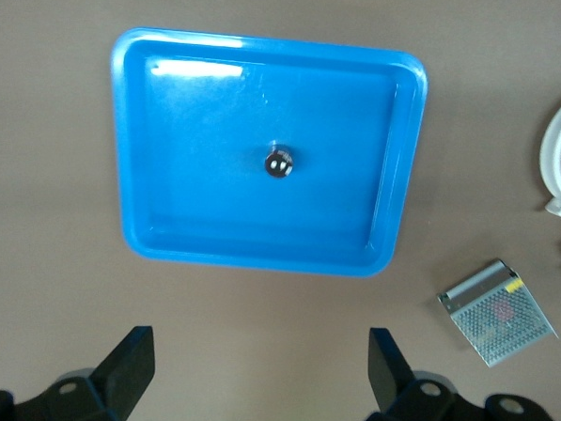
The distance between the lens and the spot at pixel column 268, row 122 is 43 cm.
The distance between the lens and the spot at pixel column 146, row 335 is 14 cm.
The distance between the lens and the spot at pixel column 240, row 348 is 54 cm.
